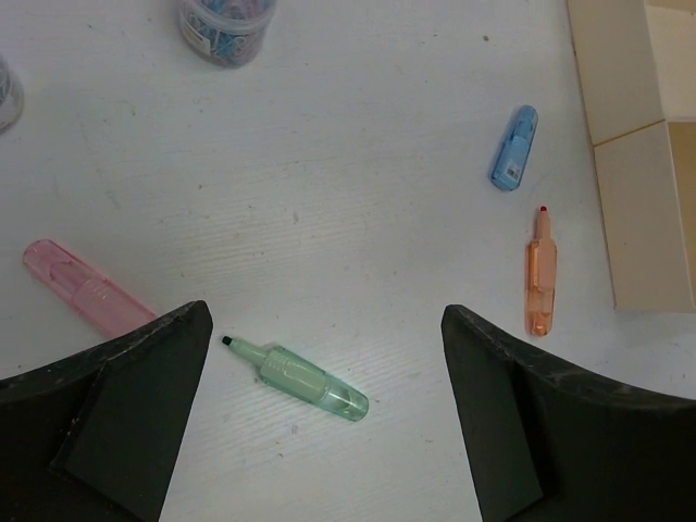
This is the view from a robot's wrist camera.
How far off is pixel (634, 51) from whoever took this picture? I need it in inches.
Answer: Approximately 14.8 in.
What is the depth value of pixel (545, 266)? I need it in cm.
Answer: Roughly 37.8 cm from the viewpoint.
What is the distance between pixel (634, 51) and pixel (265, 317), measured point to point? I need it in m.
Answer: About 0.394 m, straight-line.
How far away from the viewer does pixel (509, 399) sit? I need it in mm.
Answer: Somewhere near 92 mm.
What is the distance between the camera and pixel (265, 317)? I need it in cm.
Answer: It's about 29.9 cm away.
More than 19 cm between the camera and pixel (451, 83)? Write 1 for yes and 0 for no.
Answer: 1
